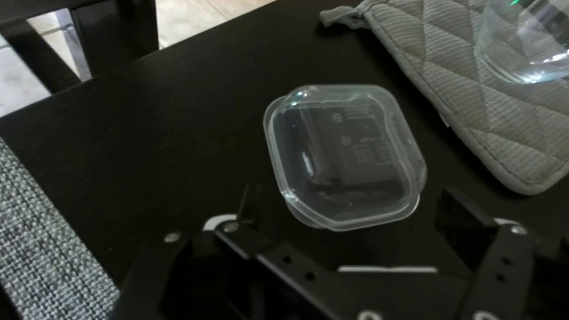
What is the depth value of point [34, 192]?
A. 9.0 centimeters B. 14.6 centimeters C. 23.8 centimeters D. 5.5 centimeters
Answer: B.
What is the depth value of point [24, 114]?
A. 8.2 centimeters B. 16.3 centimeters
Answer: B.
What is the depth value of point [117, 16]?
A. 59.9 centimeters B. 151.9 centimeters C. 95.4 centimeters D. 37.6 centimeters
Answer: D.
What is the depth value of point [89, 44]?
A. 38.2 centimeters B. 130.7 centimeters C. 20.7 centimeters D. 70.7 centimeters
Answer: A.
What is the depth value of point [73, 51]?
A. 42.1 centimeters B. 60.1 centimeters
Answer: A.
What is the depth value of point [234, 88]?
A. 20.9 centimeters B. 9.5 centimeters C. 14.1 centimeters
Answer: A.
